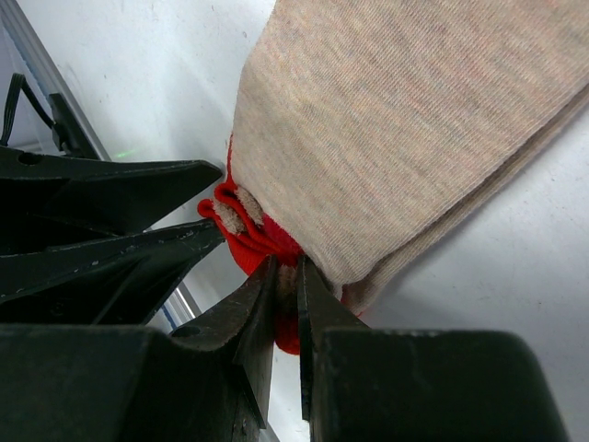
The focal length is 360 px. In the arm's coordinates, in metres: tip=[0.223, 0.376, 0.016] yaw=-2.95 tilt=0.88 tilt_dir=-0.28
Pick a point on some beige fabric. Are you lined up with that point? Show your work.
Beige fabric: pixel (387, 114)
Where the gripper would land if it went straight down: (305, 255)
Offset right in the image ≈ 0.038 m
Offset up in the image ≈ 0.067 m
Image right, in the arm's axes = (cos(yaw), sin(yaw)) = (cos(-2.95), sin(-2.95)) = (-0.982, -0.190)
Image up, in the arm's axes = (-sin(yaw), cos(yaw)) = (0.190, -0.982)
Move = offset right · image right + offset up · image up = 0.038 · (-0.982, -0.190) + 0.067 · (0.190, -0.982) = (-0.025, -0.073) m
New position = tip + move = (0.223, 0.376) + (-0.025, -0.073) = (0.198, 0.303) m
Length of the move = √((-0.025)² + (-0.073)²) = 0.077 m
Lined up (within 0.02 m)? 0.077 ≥ 0.02, so no
